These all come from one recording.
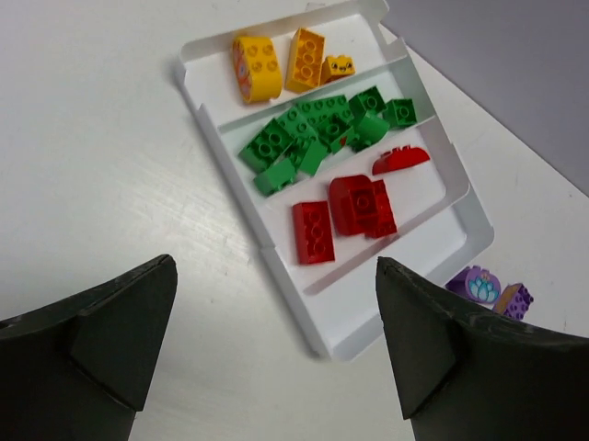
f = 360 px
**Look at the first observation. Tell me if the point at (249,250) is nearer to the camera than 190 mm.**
nope

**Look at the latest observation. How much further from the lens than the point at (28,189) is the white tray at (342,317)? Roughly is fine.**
By about 98 mm.

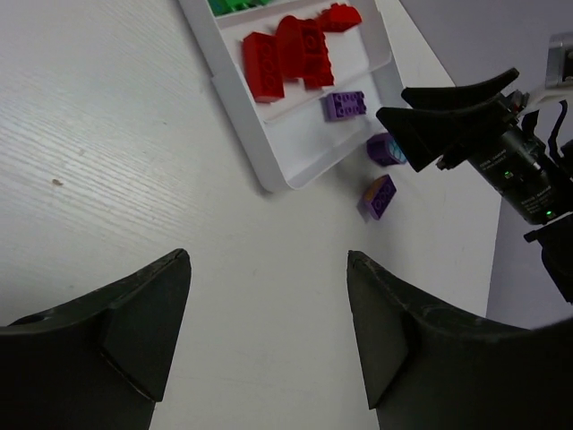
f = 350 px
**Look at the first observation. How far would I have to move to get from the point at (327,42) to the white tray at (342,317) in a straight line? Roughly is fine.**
It comes to 317 mm.

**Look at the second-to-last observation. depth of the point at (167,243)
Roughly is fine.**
Looks like 332 mm.

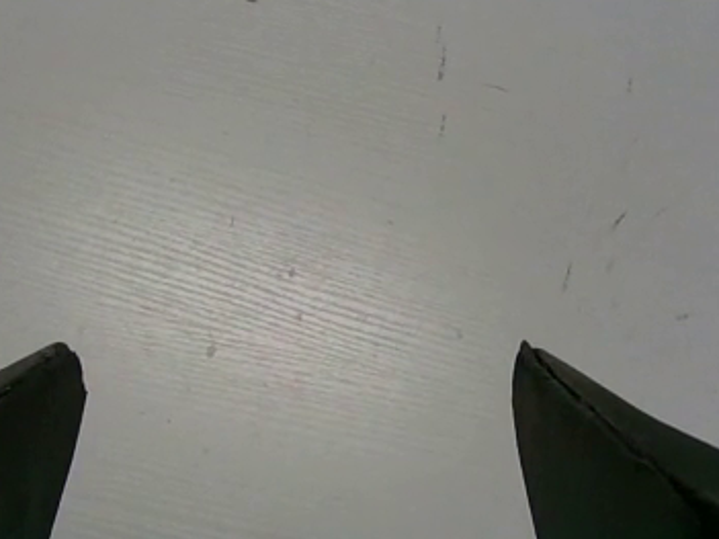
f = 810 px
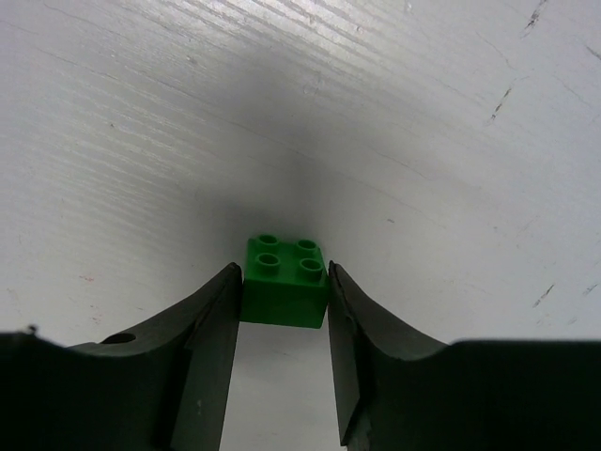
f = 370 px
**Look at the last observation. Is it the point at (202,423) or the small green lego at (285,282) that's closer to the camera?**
Should be the point at (202,423).

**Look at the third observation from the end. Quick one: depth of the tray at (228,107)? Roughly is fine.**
About 348 mm.

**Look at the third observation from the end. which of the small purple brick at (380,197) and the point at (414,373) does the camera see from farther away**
That's the small purple brick at (380,197).

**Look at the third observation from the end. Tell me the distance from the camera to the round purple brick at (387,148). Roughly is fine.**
Depth: 485 mm.

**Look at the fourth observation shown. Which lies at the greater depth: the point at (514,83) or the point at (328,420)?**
My answer is the point at (328,420).

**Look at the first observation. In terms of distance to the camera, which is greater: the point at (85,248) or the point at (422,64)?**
The point at (422,64) lies farther out.

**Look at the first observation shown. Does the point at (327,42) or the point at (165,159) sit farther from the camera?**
The point at (327,42) lies farther out.

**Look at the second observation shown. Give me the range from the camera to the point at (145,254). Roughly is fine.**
About 302 mm from the camera.

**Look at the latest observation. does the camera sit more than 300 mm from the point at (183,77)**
nope

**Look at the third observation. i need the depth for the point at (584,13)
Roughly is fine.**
That's 460 mm.

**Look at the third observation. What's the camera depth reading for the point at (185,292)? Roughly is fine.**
It's 404 mm away.

